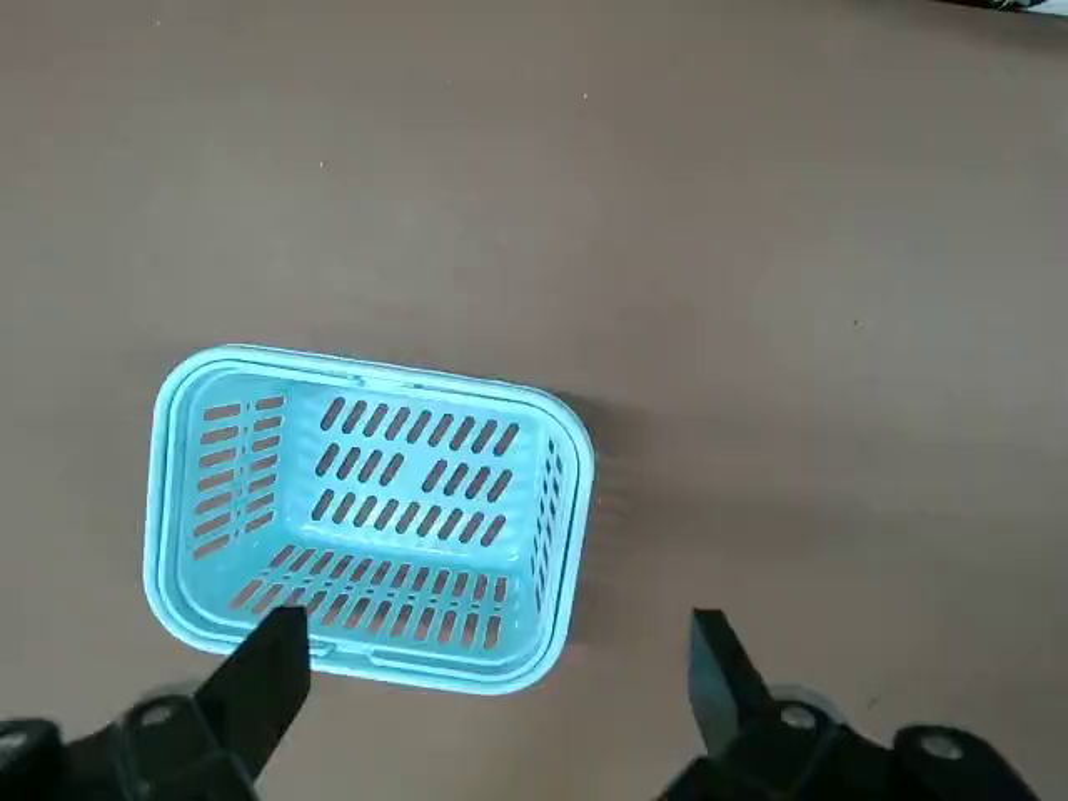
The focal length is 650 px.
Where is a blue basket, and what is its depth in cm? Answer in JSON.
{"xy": [409, 504], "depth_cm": 65.2}
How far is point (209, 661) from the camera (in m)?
0.680
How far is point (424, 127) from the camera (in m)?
0.610
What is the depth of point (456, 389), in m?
0.455
